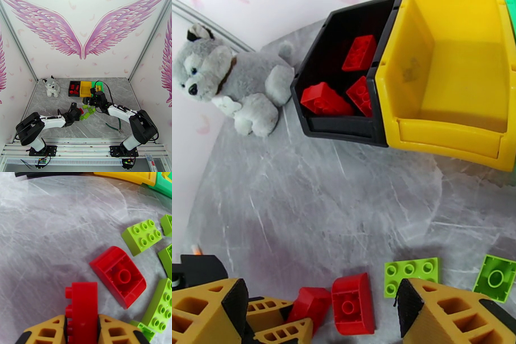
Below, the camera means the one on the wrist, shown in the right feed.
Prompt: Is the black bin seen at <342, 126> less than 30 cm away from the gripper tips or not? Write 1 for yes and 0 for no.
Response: 1

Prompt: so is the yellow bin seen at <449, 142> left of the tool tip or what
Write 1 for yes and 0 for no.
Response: 0

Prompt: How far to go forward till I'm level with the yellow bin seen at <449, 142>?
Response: About 10.3 cm

